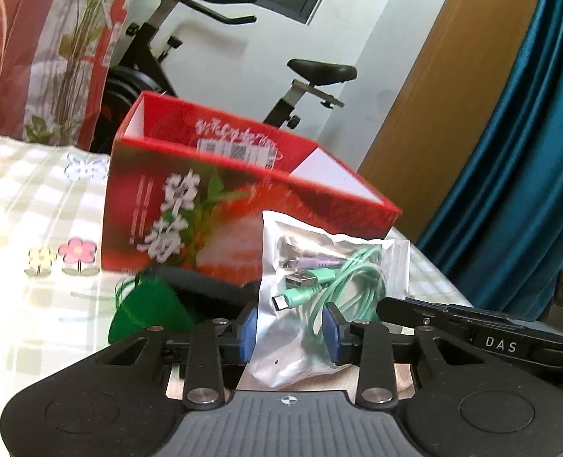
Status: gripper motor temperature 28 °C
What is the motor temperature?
The gripper motor temperature is 28 °C.
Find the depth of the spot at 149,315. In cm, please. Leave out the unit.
16.6
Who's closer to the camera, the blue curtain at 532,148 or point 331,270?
point 331,270
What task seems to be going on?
Picking up a bagged cable
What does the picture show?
A gripper is at a clear plastic bag holding a green cable, in front of a red box on a patterned tablecloth, with an exercise bike and a blue curtain behind.
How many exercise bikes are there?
There is one exercise bike.
